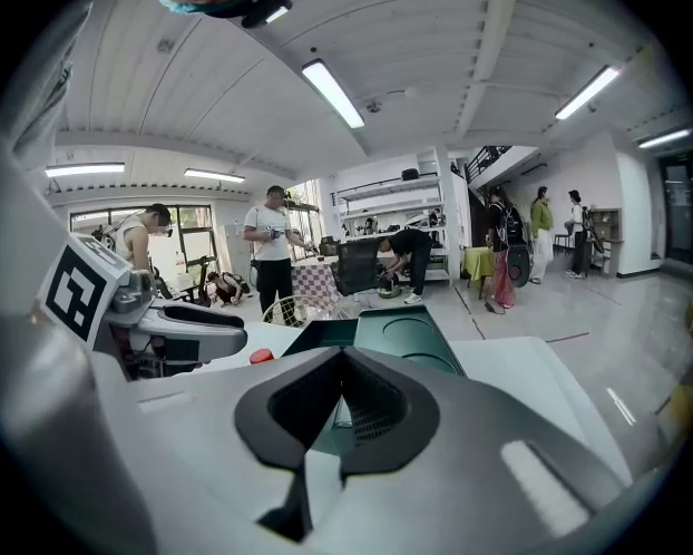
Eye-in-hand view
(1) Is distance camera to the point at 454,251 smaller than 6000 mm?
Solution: Yes.
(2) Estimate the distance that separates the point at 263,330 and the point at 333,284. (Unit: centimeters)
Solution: About 141.9 cm.
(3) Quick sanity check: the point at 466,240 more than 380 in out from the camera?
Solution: No.
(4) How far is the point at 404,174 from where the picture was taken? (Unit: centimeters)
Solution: About 255.7 cm.
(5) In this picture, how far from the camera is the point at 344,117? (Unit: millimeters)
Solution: About 1546 mm.
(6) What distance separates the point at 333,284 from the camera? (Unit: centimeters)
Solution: About 188.8 cm.
